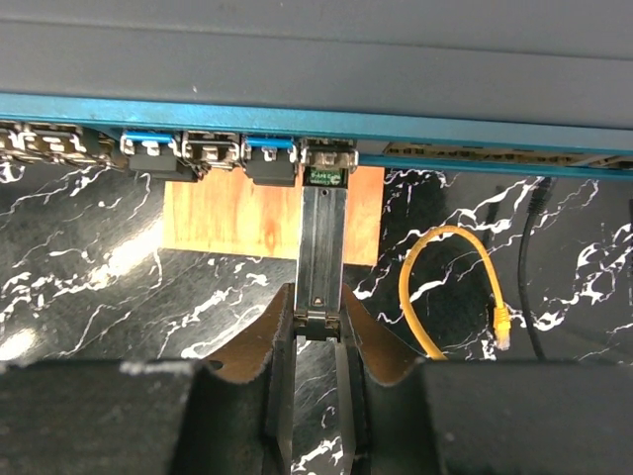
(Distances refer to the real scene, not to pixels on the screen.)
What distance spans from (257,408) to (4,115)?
8.7cm

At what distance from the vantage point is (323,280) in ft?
0.38

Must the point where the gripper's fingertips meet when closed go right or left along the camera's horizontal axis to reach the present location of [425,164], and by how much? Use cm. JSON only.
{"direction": "right", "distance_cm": 3.6}

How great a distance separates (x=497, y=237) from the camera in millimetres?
391

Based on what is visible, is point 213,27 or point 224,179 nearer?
point 213,27

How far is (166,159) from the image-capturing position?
0.10 m

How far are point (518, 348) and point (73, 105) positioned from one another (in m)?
0.42

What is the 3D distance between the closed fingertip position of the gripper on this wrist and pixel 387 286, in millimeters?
259

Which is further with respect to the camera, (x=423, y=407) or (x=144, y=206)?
(x=144, y=206)

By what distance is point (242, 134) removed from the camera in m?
0.09

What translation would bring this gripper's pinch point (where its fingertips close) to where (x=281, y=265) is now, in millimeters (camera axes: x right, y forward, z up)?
(-39, 254, -6)

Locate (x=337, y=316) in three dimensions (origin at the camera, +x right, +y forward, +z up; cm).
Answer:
(0.5, 11.3, -2.2)

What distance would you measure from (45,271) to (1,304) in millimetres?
62

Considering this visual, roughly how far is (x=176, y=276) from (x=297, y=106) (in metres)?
0.36

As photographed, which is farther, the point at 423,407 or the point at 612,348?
the point at 612,348

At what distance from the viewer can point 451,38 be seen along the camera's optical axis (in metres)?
0.09

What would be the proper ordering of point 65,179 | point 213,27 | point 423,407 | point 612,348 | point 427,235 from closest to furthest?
point 423,407
point 213,27
point 427,235
point 612,348
point 65,179

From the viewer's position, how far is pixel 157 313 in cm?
41.1

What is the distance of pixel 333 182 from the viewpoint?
0.11 meters

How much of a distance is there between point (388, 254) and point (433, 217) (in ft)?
0.20

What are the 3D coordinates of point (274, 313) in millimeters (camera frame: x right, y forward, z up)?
(-13, 110, -20)

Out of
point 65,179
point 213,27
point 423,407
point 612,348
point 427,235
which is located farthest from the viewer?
point 65,179

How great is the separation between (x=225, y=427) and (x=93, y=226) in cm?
44.0

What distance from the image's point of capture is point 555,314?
15.21 inches

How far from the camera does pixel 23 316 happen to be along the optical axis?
1.381ft

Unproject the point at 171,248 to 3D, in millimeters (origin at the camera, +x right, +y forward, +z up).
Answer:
(-158, 411, -8)

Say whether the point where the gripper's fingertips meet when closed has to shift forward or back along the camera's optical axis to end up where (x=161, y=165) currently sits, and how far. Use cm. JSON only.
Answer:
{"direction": "back", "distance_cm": 5.3}
